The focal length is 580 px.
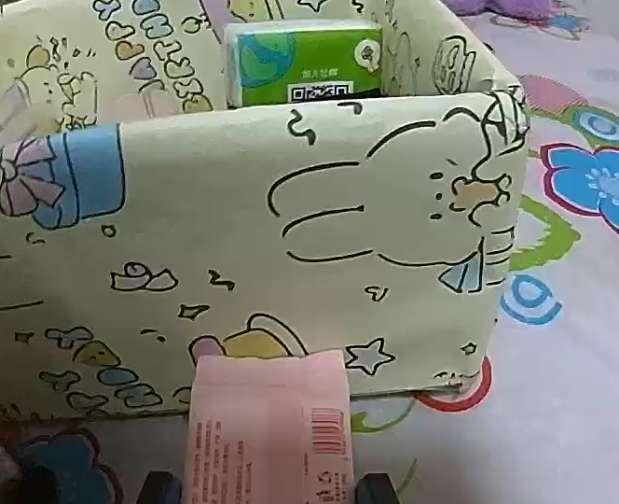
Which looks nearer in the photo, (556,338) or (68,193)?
(68,193)

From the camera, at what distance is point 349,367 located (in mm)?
151

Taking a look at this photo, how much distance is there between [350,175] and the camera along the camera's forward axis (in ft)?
0.358

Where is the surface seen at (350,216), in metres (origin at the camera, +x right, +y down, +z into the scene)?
(0.008, -0.007, 0.116)

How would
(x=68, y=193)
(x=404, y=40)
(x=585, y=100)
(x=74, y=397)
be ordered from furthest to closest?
(x=585, y=100) → (x=404, y=40) → (x=74, y=397) → (x=68, y=193)

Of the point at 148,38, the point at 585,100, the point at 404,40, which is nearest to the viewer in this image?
the point at 404,40

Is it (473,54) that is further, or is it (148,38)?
(148,38)

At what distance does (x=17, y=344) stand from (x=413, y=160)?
105mm

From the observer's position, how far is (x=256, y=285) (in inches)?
5.01

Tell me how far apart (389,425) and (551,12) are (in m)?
0.441

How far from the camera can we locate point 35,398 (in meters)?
0.149

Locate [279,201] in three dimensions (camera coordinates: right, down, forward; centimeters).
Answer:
(-0.6, -1.0, 11.2)

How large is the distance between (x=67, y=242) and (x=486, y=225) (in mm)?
89

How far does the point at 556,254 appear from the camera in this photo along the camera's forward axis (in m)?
0.216

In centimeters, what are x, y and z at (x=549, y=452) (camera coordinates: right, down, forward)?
(7.2, 5.7, 15.3)

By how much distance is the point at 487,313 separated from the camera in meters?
0.142

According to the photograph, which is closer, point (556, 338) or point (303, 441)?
point (303, 441)

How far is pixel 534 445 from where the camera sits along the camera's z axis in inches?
6.10

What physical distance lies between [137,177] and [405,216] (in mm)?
54

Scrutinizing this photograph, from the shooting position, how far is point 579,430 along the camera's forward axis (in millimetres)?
157

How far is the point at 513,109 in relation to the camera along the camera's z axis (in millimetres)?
106

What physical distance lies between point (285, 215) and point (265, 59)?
9.2cm

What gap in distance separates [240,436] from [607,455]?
11.2cm
